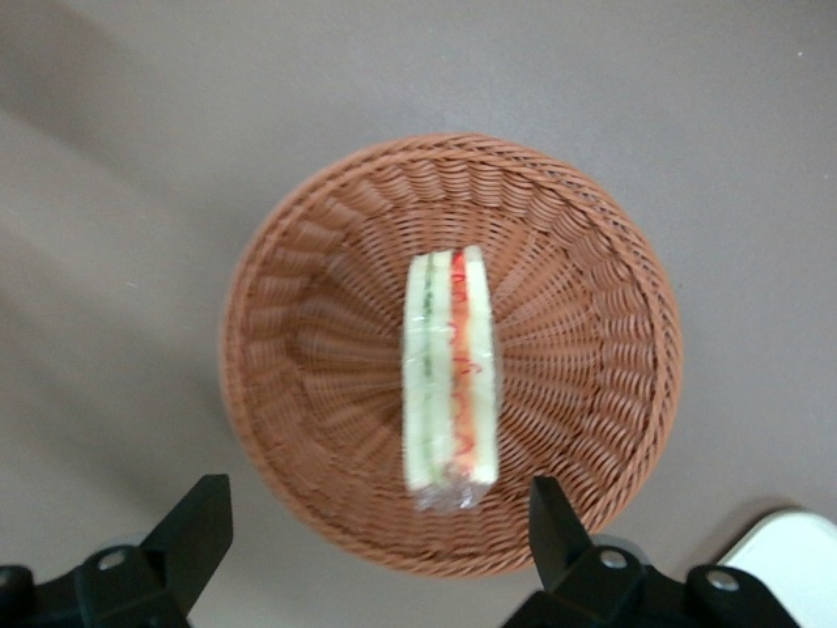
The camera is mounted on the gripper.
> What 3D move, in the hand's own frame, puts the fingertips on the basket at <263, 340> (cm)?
left: 9.7 centimeters, up: 0.7 centimeters, forward: 19.3 centimeters
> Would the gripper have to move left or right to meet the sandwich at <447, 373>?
right
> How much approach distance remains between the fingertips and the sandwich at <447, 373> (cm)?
roughly 11.8 centimeters
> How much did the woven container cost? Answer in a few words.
Can't tell from the photo.
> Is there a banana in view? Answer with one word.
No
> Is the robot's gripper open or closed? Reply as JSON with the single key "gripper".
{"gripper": "open"}
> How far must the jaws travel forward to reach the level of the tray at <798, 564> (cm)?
roughly 19.3 centimeters
